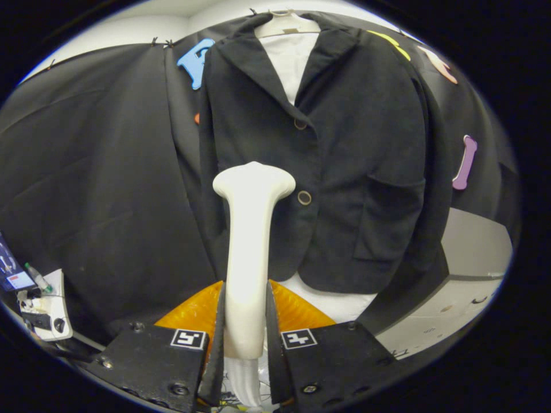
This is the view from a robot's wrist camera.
Prompt: Now find how far the black jacket seen at (317, 160) is from the spot at pixel (96, 231).
Response: 36.3 in

Prompt: What's the depth to the black jacket seen at (317, 160)?
Response: 10.1 in

Prompt: What is the distance between the camera and the spot at pixel (360, 257)?
Response: 10.6 in

